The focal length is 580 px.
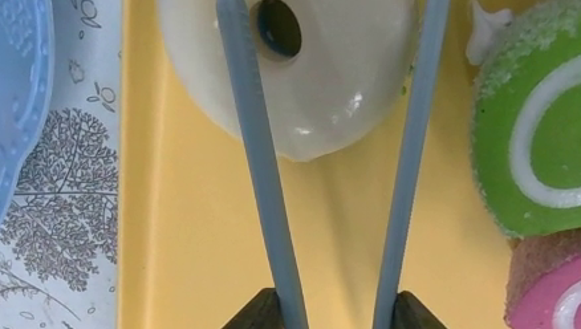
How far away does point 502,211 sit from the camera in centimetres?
13.0

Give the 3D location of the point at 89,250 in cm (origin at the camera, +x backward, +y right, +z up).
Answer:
(-24.7, -8.4, -3.6)

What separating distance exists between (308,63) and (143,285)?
13.6cm

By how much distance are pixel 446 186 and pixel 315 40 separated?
0.06m

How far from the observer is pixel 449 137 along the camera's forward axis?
16.4 centimetres

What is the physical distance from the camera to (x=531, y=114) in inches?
4.70

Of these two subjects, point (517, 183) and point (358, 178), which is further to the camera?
point (358, 178)

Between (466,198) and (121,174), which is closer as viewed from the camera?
(466,198)

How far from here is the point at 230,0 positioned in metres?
0.12

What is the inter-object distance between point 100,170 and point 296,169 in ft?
0.27

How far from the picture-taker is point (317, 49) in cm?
13.7

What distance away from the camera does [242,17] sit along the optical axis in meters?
0.13

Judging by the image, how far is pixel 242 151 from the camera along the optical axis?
0.632 feet

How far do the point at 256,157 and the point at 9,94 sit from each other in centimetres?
12.6

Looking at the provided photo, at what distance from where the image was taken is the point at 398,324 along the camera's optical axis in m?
0.12

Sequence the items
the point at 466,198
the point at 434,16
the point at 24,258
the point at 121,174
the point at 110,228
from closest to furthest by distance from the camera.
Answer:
the point at 434,16
the point at 466,198
the point at 121,174
the point at 110,228
the point at 24,258

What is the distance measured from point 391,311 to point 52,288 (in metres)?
0.19

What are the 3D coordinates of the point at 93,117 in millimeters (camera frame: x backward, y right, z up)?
(-216, -70, 16)

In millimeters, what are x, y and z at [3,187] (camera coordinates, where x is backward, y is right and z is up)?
(-220, -105, -9)

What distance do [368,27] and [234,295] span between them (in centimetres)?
12.5

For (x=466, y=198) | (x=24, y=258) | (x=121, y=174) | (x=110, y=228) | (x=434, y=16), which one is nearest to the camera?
(x=434, y=16)

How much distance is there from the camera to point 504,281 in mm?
174

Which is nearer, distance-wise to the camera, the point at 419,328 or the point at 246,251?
the point at 419,328
